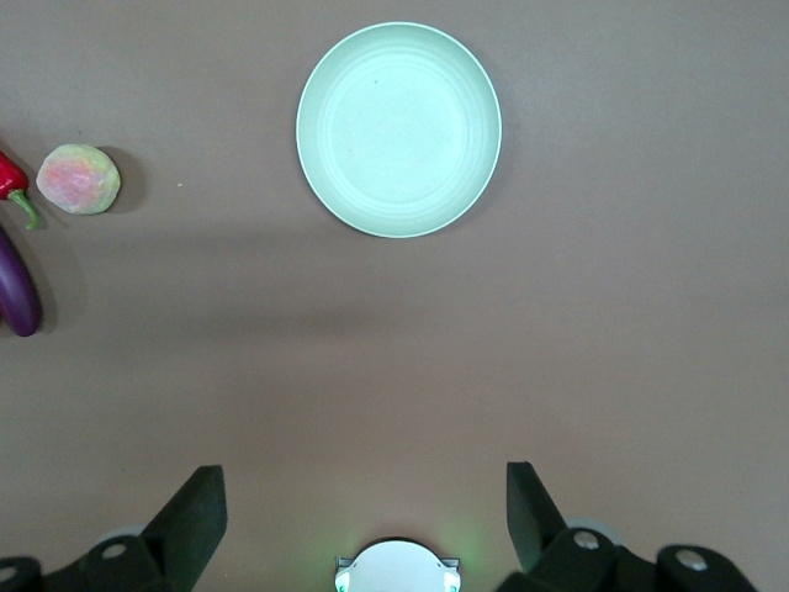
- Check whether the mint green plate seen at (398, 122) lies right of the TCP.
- yes
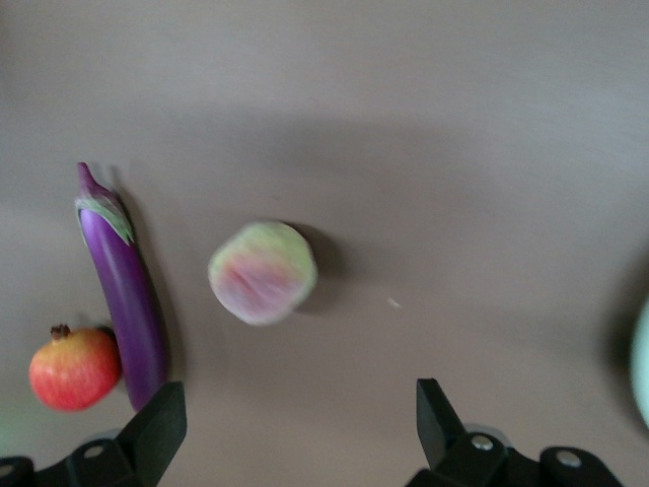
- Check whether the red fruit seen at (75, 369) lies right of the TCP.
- no
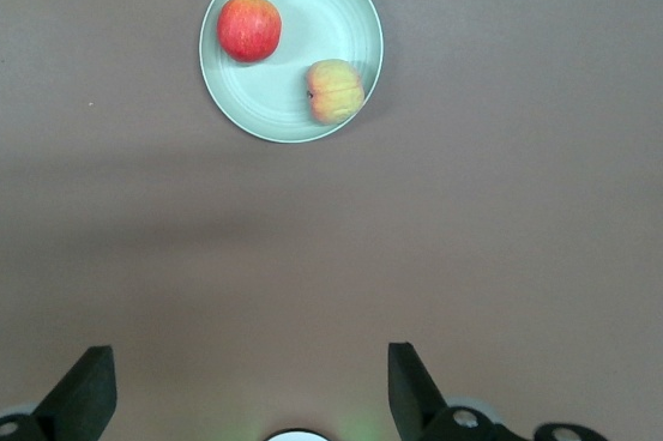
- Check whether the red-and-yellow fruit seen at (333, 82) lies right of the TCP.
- yes
